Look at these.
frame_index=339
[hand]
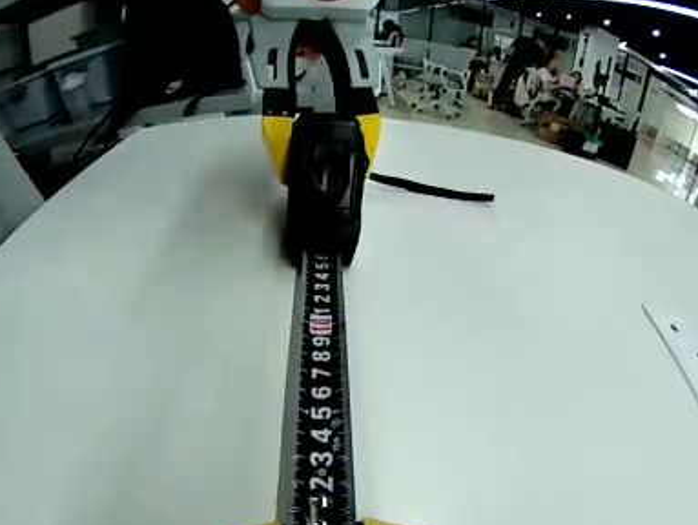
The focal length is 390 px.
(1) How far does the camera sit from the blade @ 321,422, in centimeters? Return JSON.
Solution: {"value_cm": 14}
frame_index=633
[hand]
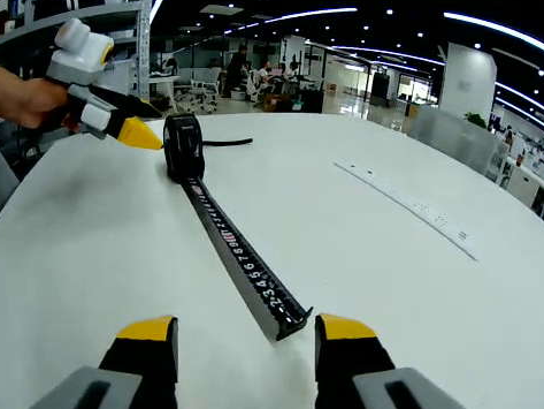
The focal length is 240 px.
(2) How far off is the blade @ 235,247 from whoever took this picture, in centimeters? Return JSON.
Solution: {"value_cm": 20}
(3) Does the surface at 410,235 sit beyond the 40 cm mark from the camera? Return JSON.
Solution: {"value": false}
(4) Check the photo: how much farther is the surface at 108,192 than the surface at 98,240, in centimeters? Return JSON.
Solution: {"value_cm": 7}
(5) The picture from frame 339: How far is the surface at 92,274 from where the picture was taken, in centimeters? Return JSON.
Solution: {"value_cm": 23}
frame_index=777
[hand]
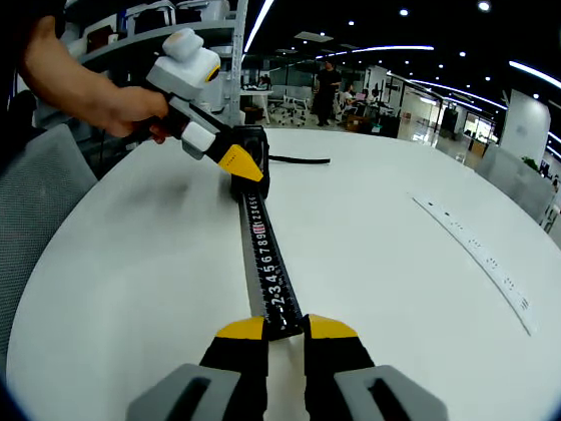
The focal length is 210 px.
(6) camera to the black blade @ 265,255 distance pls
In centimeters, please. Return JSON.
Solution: {"value_cm": 16}
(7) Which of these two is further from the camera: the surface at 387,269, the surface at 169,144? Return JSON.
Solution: {"value": "surface at 169,144"}
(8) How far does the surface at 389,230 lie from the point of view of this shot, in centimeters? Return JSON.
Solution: {"value_cm": 23}
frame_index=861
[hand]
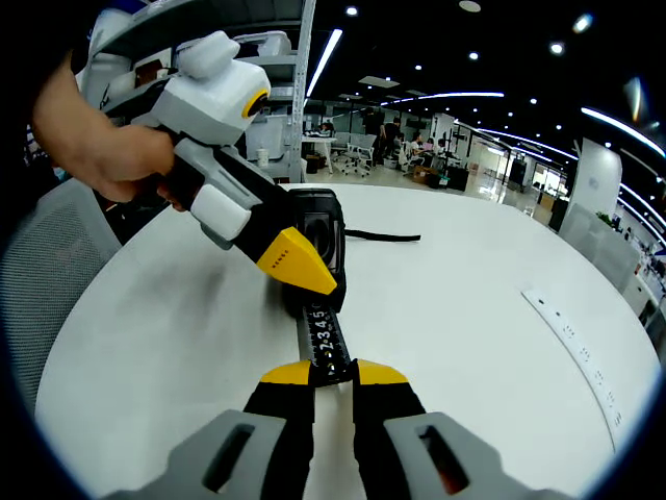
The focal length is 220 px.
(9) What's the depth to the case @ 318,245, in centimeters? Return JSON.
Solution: {"value_cm": 15}
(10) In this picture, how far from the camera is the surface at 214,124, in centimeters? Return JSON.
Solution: {"value_cm": 10}
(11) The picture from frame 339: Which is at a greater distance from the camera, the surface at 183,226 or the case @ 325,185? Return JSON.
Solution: {"value": "surface at 183,226"}
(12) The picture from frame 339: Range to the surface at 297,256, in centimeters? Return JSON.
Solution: {"value_cm": 24}
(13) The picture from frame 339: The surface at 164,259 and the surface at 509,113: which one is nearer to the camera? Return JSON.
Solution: {"value": "surface at 164,259"}
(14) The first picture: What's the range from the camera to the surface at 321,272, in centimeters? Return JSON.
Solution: {"value_cm": 22}
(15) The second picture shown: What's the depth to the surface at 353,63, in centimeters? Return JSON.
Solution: {"value_cm": 535}
